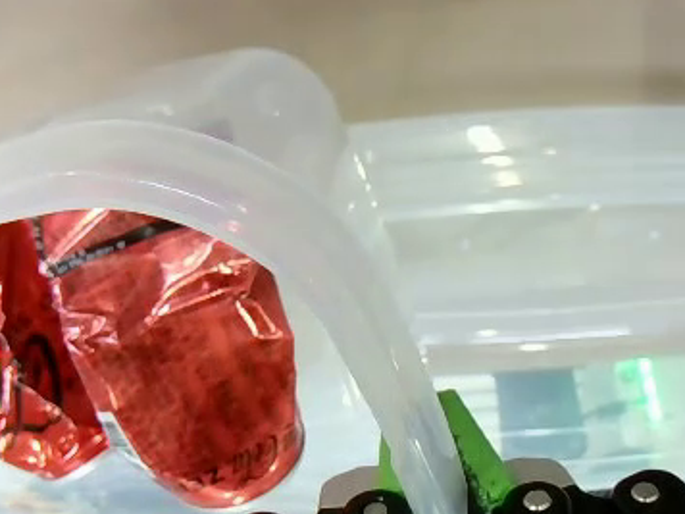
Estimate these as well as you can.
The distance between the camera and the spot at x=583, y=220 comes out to 36.9 centimeters.
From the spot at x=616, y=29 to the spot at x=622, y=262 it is 14.9 centimeters.
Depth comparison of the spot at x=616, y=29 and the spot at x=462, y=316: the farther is the spot at x=462, y=316.
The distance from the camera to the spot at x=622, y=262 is 38.7 centimeters.
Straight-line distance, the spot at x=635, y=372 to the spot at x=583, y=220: 13.5 centimeters.
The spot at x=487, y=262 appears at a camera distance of 39.5 centimeters.
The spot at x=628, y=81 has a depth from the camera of 31.1 centimeters.
